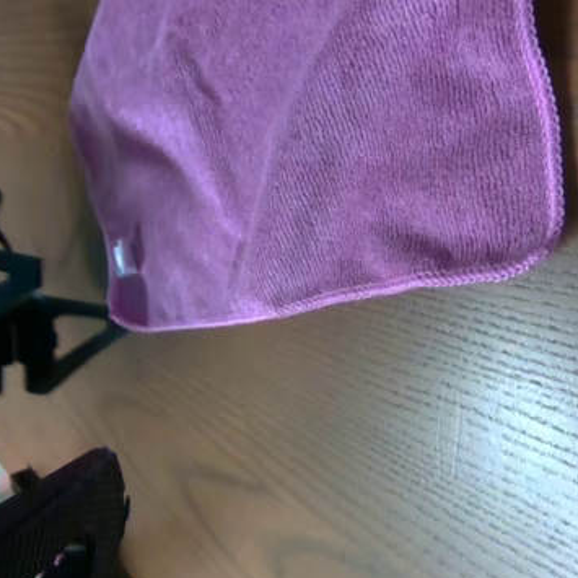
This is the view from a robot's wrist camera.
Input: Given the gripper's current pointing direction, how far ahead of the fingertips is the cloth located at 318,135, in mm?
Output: 146 mm
